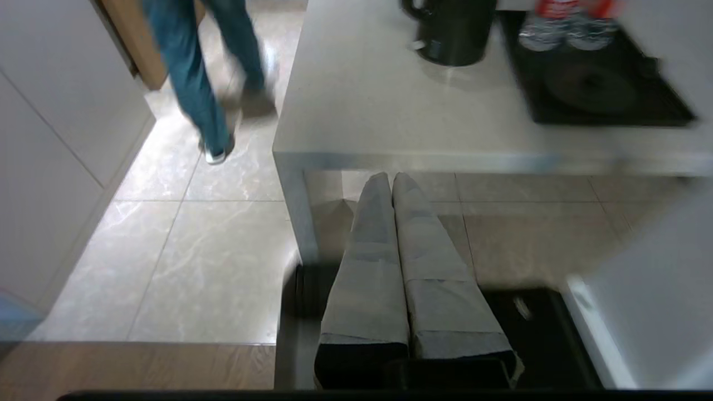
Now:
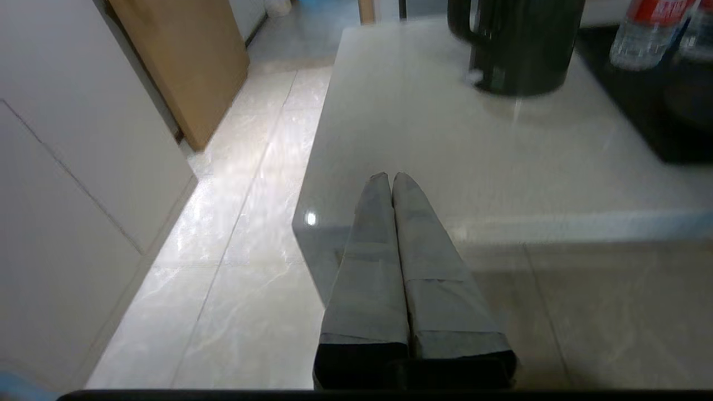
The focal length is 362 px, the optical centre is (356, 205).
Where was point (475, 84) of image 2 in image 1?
[418, 50]
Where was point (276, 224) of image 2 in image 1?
[237, 165]
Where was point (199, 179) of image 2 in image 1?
[157, 118]
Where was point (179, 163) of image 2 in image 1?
[138, 100]
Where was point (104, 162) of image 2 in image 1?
[61, 92]
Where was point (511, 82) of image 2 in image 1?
[445, 53]
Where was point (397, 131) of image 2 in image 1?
[356, 84]
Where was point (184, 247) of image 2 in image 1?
[145, 183]
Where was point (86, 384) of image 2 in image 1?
[54, 304]
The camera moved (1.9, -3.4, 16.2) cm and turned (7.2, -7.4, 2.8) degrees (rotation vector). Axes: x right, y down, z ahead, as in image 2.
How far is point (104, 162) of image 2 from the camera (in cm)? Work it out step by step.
In image 1: (61, 92)
Lens distortion: small
Without the rotation = (61, 92) rotated by (-7.2, 7.4, -2.8) degrees = (135, 160)
Parallax in x = 135 − 104 = 31 px
Pixels from centre = 135 − 356 = -221 px
Depth = (focal length × move right − pixels from centre × move ahead) / parallax = (362 × 1.9 − (-221) × 16.2) / 31 = (687.8 − (-3580.2)) / 31 = 4268 / 31 = 137.7 cm
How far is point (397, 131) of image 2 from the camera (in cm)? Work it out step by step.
In image 1: (356, 84)
Lens distortion: small
Without the rotation = (356, 84) rotated by (-7.2, 7.4, -2.8) degrees = (398, 131)
Parallax in x = 398 − 397 = 1 px, too small to triangulate
Depth by eye ≈ 50.5 cm
